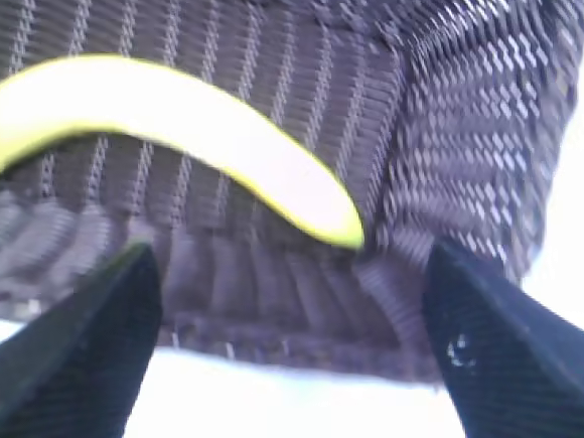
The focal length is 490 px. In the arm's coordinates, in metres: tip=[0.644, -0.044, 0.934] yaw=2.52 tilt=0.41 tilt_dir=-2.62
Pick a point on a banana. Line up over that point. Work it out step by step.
Banana: at (69, 96)
Spot straight below the gripper: (242, 210)
Gap right in the image ≈ -0.083 m
Gap up in the image ≈ 0.059 m
Image right, in the arm's axes = (cos(yaw), sin(yaw)) = (cos(2.52), sin(2.52)) = (-0.813, 0.582)
Image up, in the arm's axes = (-sin(yaw), cos(yaw)) = (-0.582, -0.813)
Move = gap right * image right + gap up * image up = -0.083 * (-0.813, 0.582) + 0.059 * (-0.582, -0.813) = (0.033, -0.096) m
Target = tip + move = (0.644, -0.044) + (0.033, -0.096) = (0.677, -0.140) m
Length of the move = sqrt(0.033^2 + (-0.096)^2) = 0.102 m
Lined up already (within 0.02 m)? 0.102 >= 0.02, so no
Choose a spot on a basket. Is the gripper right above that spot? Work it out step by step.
Basket: at (423, 70)
Spot straight below the gripper: (242, 210)
Gap right in the image ≈ 0.095 m
Gap up in the image ≈ 0.074 m
Image right, in the arm's axes = (cos(yaw), sin(yaw)) = (cos(2.52), sin(2.52)) = (-0.813, 0.582)
Image up, in the arm's axes = (-sin(yaw), cos(yaw)) = (-0.582, -0.813)
Move = gap right * image right + gap up * image up = 0.095 * (-0.813, 0.582) + 0.074 * (-0.582, -0.813) = (-0.120, -0.005) m
Target = tip + move = (0.644, -0.044) + (-0.120, -0.005) = (0.524, -0.049) m
Length of the move = sqrt((-0.120)^2 + (-0.005)^2) = 0.120 m
Lined up (within 0.02 m)? 0.120 >= 0.02, so no
